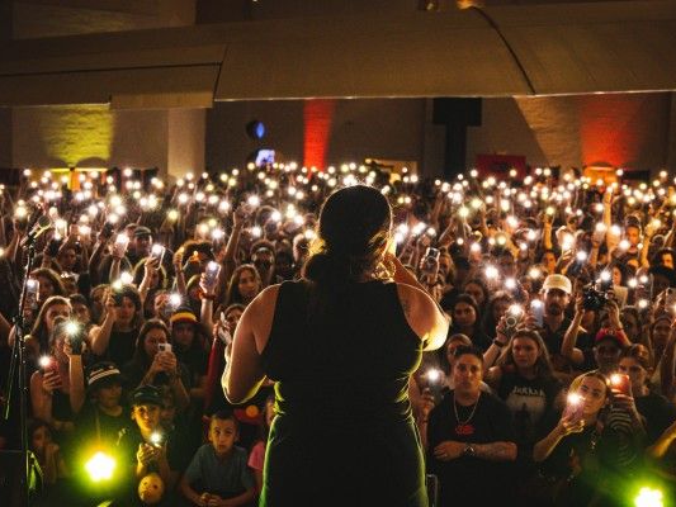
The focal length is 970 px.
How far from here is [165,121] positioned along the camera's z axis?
27347mm

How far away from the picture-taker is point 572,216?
14.8m

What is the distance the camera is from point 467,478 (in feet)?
17.5

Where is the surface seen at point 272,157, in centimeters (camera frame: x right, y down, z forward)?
(-225, -327, 3331)

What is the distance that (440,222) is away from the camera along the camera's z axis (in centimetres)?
1551

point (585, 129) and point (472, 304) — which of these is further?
point (585, 129)

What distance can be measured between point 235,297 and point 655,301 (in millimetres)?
4120

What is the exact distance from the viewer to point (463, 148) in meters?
33.1

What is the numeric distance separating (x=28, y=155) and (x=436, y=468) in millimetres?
20743

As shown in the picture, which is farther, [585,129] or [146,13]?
[585,129]

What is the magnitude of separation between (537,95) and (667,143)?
2958cm

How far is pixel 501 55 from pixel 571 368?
4134 millimetres

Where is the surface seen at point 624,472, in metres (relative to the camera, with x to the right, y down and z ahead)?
(1.51, 1.15, 5.13)

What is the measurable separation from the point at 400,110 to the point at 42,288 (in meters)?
26.4

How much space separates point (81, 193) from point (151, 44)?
1162 cm

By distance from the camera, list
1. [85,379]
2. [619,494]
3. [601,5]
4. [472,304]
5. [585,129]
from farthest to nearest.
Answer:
[585,129] > [472,304] > [85,379] > [619,494] > [601,5]

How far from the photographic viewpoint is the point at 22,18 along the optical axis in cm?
2369

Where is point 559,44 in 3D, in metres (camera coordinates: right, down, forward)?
(0.88, -0.83, 3.87)

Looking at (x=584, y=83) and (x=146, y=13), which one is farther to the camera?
(x=146, y=13)

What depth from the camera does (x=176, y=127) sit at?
91.9ft

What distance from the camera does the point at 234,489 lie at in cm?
554

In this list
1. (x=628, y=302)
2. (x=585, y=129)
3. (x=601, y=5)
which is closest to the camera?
(x=601, y=5)

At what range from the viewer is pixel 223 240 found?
11087mm
